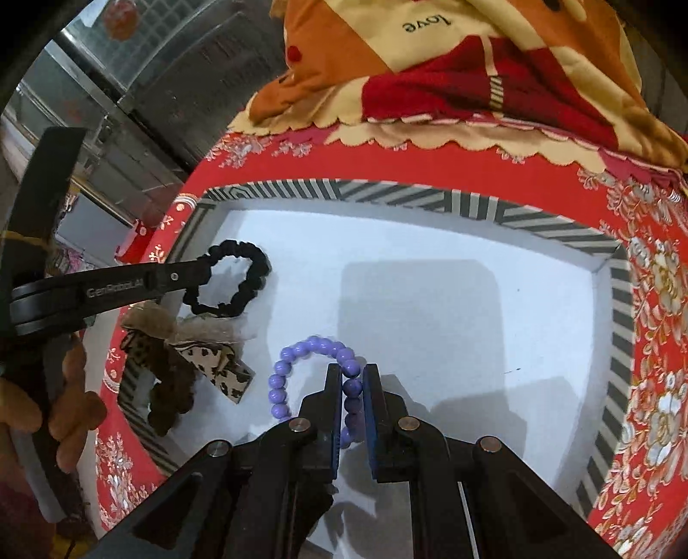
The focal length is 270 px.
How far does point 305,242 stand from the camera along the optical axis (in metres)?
0.19

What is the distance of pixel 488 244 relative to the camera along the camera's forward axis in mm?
143

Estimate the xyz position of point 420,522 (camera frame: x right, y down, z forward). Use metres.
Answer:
(0.016, 0.046, 0.041)

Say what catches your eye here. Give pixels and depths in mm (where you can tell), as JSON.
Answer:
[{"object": "tray", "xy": [431, 201], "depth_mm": 138}, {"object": "leopard-print bow scrunchie", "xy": [188, 357], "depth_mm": 160}, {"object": "purple bead bracelet", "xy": [293, 365]}]

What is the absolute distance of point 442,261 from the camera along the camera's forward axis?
0.494 ft

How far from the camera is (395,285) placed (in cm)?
15.5

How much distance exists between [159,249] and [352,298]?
0.922ft

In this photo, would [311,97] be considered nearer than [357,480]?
No

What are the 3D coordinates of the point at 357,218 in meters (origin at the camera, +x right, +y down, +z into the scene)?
(0.008, -0.061, 0.181)

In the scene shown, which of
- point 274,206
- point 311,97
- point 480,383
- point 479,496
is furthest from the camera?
point 311,97

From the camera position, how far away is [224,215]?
240mm

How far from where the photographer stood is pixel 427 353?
0.445 ft

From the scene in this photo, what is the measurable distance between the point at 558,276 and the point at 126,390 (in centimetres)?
35.3

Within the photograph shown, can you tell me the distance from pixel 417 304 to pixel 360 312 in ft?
0.11

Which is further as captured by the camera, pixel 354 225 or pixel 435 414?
pixel 354 225

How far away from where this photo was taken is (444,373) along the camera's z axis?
0.13m

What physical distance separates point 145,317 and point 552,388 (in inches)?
11.01

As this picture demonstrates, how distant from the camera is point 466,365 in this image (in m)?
0.13
